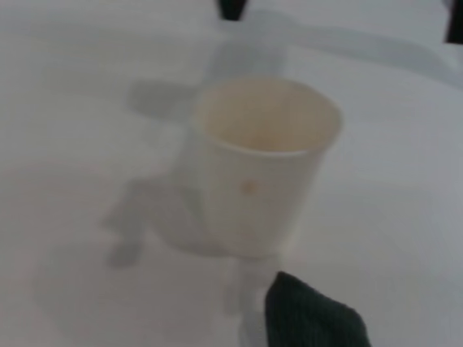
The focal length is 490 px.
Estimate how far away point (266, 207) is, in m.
0.245
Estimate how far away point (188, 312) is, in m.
0.252
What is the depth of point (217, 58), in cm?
44.9
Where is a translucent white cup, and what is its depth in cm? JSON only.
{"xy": [269, 129], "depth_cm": 26.9}
